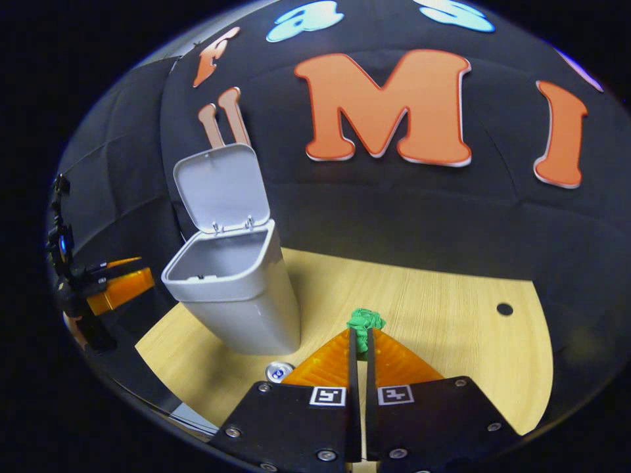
[INFO] viewer distance to point (254, 228): 45 cm
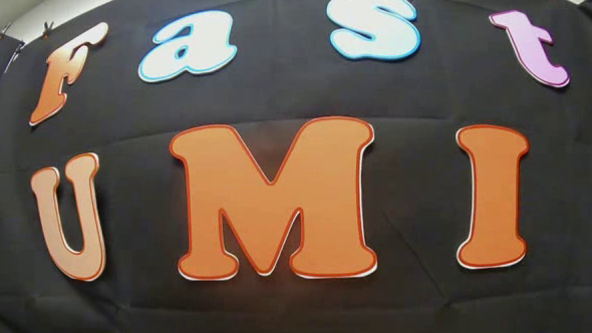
[INFO] viewer distance to point (367, 301): 51 cm
